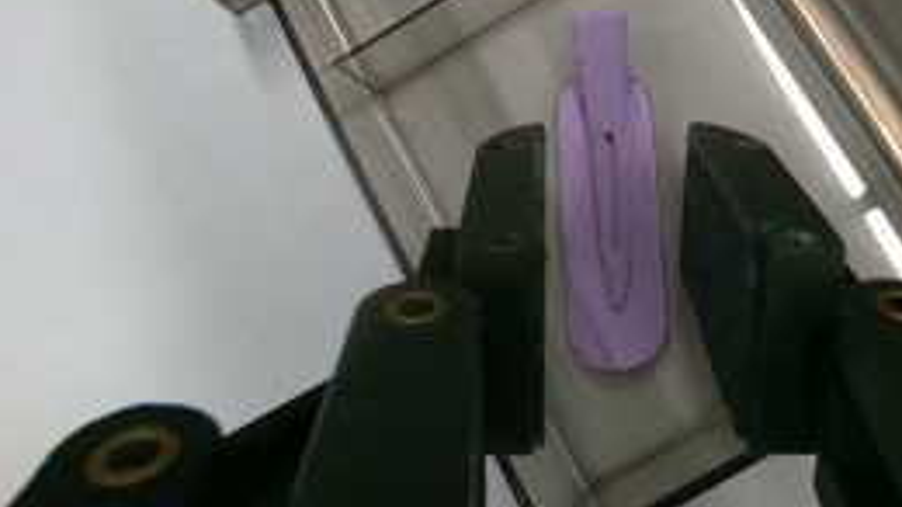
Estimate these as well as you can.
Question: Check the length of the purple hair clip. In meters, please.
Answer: It's 0.052 meters long.

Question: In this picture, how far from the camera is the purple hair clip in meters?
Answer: Roughly 0.095 meters from the viewpoint.

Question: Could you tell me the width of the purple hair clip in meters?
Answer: I'd put it at 0.012 meters.

